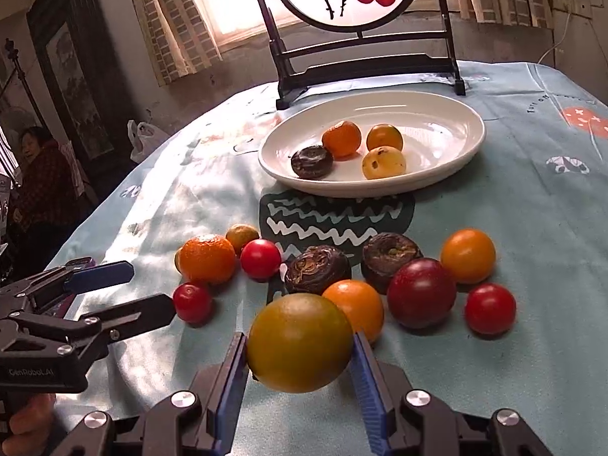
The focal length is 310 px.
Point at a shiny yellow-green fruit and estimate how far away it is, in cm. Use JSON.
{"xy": [301, 337], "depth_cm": 10.2}
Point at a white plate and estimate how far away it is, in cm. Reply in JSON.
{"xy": [444, 133], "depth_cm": 31.5}
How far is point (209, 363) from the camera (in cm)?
19.2
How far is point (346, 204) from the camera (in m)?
0.28
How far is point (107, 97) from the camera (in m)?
1.23
